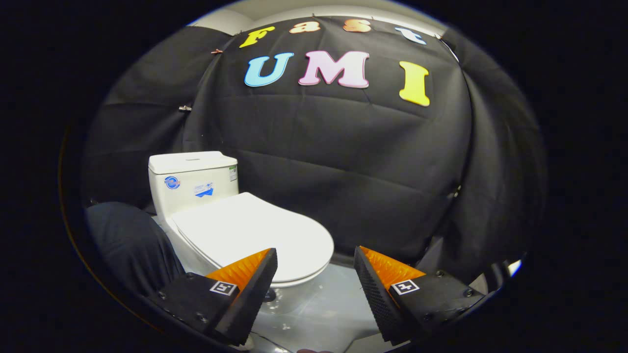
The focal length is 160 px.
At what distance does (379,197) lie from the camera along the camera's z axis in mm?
714

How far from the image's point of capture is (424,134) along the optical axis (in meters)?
0.595

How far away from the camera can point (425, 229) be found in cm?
68.6

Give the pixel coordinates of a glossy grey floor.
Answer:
[319,314]

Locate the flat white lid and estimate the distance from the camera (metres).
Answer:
(250, 233), 0.366 metres

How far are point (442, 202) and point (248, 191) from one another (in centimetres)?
109.4

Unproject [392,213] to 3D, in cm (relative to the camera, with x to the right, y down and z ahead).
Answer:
(36.3, 17.2, 71.4)

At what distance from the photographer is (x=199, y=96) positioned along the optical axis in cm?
84.8

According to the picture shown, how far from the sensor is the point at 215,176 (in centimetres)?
51.9

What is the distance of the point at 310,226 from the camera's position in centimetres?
42.8

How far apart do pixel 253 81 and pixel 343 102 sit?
24.80 inches

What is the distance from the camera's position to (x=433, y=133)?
1.898 ft

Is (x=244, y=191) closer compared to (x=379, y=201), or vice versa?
(x=379, y=201)

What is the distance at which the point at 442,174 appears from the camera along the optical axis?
1.997ft

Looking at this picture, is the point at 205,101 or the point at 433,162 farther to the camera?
the point at 205,101

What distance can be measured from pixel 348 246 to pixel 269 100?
1035 mm

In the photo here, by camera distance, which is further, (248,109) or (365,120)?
(248,109)

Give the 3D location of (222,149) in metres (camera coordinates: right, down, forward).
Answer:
(-0.638, -0.258, 0.922)

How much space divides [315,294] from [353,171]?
24.36 inches
